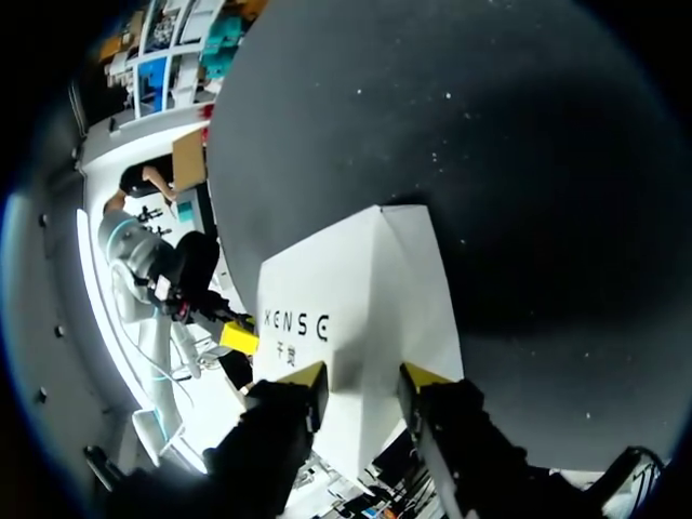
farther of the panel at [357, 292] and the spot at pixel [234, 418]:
spot at pixel [234, 418]
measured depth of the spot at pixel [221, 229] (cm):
61.1
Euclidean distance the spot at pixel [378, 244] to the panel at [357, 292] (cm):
2.4
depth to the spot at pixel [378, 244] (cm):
10.3
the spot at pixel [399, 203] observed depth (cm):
14.2
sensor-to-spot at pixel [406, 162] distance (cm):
12.6
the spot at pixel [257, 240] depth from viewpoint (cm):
36.1
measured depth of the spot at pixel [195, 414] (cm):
214.4
